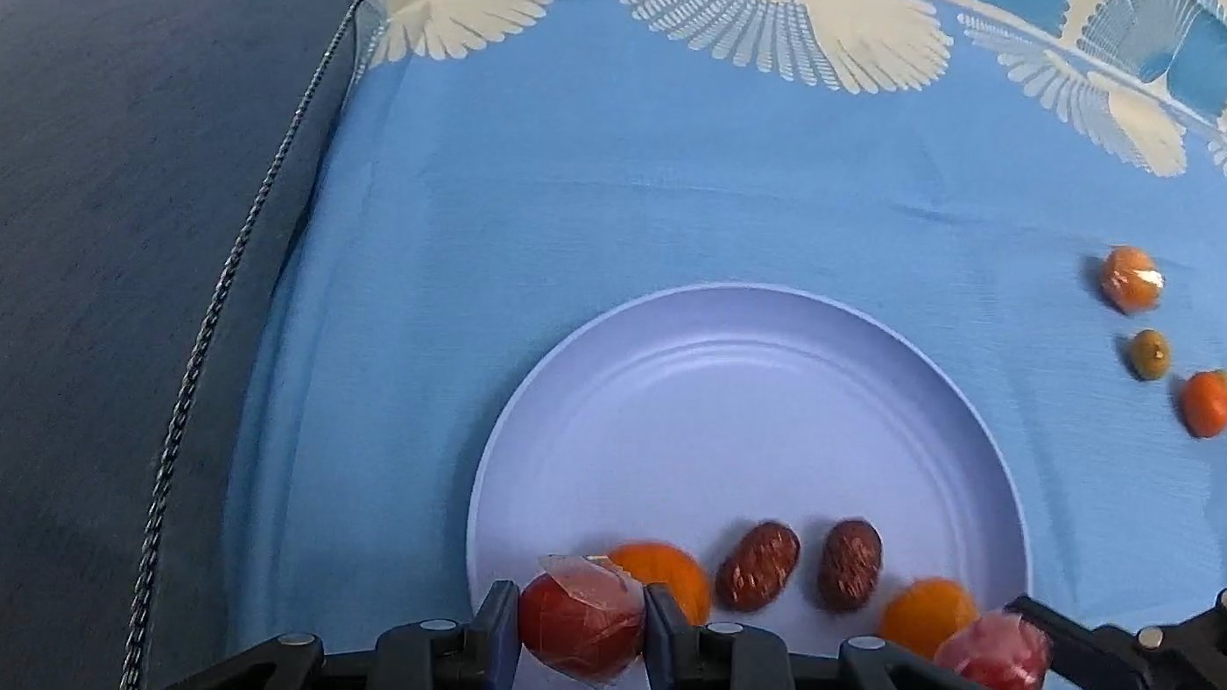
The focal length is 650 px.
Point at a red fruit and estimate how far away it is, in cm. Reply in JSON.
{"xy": [1004, 655], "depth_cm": 13.3}
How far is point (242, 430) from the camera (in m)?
0.23
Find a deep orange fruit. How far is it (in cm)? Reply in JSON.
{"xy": [659, 564], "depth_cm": 18.8}
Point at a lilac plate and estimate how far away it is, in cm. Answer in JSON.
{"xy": [698, 413], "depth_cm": 23.6}
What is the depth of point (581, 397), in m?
0.23
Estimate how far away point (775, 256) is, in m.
0.29
